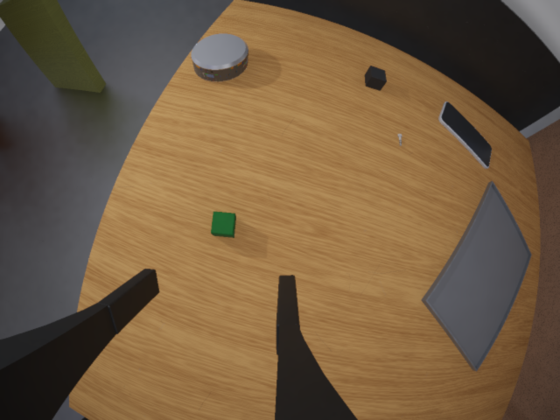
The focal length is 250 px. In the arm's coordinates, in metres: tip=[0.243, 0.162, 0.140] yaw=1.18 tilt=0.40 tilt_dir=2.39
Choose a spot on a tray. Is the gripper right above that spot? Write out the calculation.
Tray: at (480, 279)
Where the gripper would land: (233, 275)
Offset right in the picture ≈ 0.388 m
Offset up in the picture ≈ -0.033 m
Picture right, in the arm's axes = (cos(yaw), sin(yaw)) = (cos(1.18), sin(1.18)) = (0.381, 0.925)
Picture up, in the arm's axes = (-sin(yaw), cos(yaw)) = (-0.925, 0.381)
Move = offset right × picture right + offset up × picture up = 0.388 × (0.381, 0.925) + (-0.033) × (-0.925, 0.381) = (0.178, 0.346) m
New position = tip + move = (0.243, 0.162) + (0.178, 0.346) = (0.421, 0.508) m
Distance to move = √(0.178² + 0.346²) = 0.389 m
Lined up (within 0.02 m)? 0.389 ≥ 0.02, so no
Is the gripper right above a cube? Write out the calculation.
Cube: at (223, 224)
Where the gripper would land: (233, 275)
Offset right in the picture ≈ -0.009 m
Offset up in the picture ≈ 0.054 m
Picture right, in the arm's axes = (cos(yaw), sin(yaw)) = (cos(1.18), sin(1.18)) = (0.381, 0.925)
Picture up, in the arm's axes = (-sin(yaw), cos(yaw)) = (-0.925, 0.381)
Move = offset right × picture right + offset up × picture up = -0.009 × (0.381, 0.925) + 0.054 × (-0.925, 0.381) = (-0.053, 0.012) m
New position = tip + move = (0.243, 0.162) + (-0.053, 0.012) = (0.190, 0.174) m
Distance to move = √((-0.053)² + 0.012²) = 0.054 m
Lined up (within 0.02 m)? 0.054 ≥ 0.02, so no
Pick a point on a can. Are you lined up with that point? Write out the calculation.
Can: at (220, 57)
Where the gripper would land: (233, 275)
Offset right in the picture ≈ -0.035 m
Offset up in the picture ≈ 0.286 m
Picture right, in the arm's axes = (cos(yaw), sin(yaw)) = (cos(1.18), sin(1.18)) = (0.381, 0.925)
Picture up, in the arm's axes = (-sin(yaw), cos(yaw)) = (-0.925, 0.381)
Move = offset right × picture right + offset up × picture up = -0.035 × (0.381, 0.925) + 0.286 × (-0.925, 0.381) = (-0.278, 0.077) m
New position = tip + move = (0.243, 0.162) + (-0.278, 0.077) = (-0.035, 0.239) m
Distance to move = √((-0.278)² + 0.077²) = 0.288 m
Lined up (within 0.02 m)? 0.288 ≥ 0.02, so no
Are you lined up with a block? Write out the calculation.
Block: at (375, 78)
Where the gripper would land: (233, 275)
Offset right in the picture ≈ 0.203 m
Offset up in the picture ≈ 0.288 m
Picture right, in the arm's axes = (cos(yaw), sin(yaw)) = (cos(1.18), sin(1.18)) = (0.381, 0.925)
Picture up, in the arm's axes = (-sin(yaw), cos(yaw)) = (-0.925, 0.381)
Move = offset right × picture right + offset up × picture up = 0.203 × (0.381, 0.925) + 0.288 × (-0.925, 0.381) = (-0.189, 0.298) m
New position = tip + move = (0.243, 0.162) + (-0.189, 0.298) = (0.054, 0.460) m
Distance to move = √((-0.189)² + 0.298²) = 0.353 m
Lined up (within 0.02 m)? 0.353 ≥ 0.02, so no
